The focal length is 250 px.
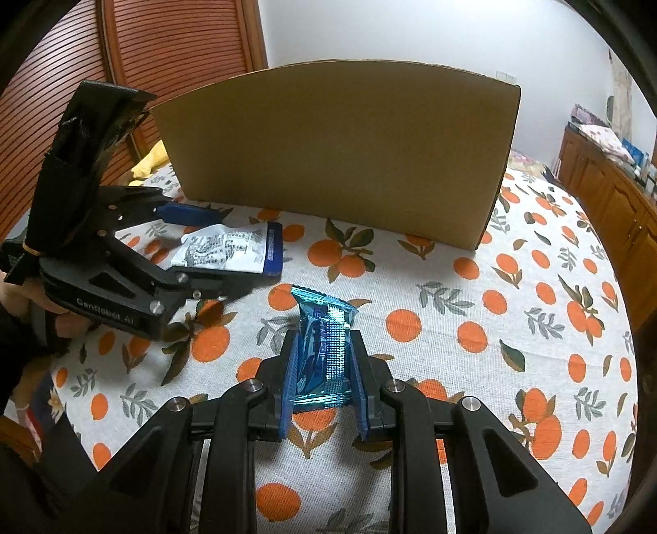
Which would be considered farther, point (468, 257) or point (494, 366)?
point (468, 257)

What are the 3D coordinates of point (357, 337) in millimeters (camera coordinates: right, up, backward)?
(16, -30, -113)

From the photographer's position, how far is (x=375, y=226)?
0.628 ft

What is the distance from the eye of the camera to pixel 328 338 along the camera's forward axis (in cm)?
11.2

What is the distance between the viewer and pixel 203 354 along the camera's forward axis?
133 mm

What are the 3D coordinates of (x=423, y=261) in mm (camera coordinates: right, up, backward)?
(71, 8, -166)

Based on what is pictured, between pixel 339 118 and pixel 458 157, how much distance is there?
0.247 feet

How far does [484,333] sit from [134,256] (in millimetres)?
204

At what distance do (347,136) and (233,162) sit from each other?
10.6 centimetres

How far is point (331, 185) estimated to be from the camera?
0.178m

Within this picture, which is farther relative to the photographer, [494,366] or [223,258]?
[223,258]

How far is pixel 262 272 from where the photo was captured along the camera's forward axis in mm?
163

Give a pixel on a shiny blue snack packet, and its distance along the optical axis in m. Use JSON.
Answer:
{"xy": [325, 353], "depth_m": 0.110}

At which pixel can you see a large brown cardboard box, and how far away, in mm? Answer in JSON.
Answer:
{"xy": [341, 152], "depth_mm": 153}

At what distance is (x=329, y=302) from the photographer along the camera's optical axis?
12.3cm

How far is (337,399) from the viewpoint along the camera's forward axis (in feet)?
0.354

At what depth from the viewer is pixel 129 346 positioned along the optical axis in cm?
13.7

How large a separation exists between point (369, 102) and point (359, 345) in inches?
5.09

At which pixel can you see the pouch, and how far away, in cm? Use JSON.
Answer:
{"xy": [230, 247], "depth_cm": 17.0}

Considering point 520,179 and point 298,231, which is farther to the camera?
point 520,179

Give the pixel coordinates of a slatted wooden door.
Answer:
(173, 41)
